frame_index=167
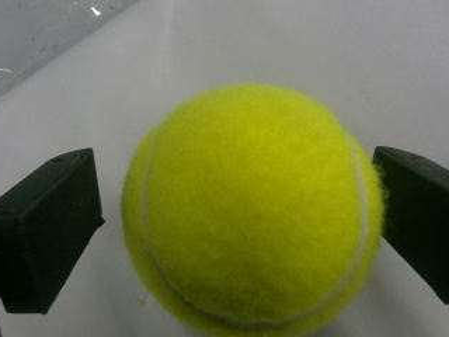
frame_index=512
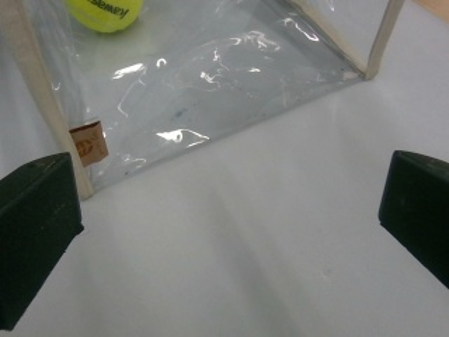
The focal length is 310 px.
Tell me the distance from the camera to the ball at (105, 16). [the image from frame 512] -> 24.5 centimetres.
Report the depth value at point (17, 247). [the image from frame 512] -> 6.1 centimetres.
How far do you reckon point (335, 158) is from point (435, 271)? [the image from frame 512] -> 15.3 centimetres.
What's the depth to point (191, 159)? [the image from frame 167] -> 7.0 centimetres.
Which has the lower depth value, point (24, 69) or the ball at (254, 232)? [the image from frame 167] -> The ball at (254, 232).
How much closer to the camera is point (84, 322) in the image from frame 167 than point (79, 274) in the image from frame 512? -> 6.3 centimetres.
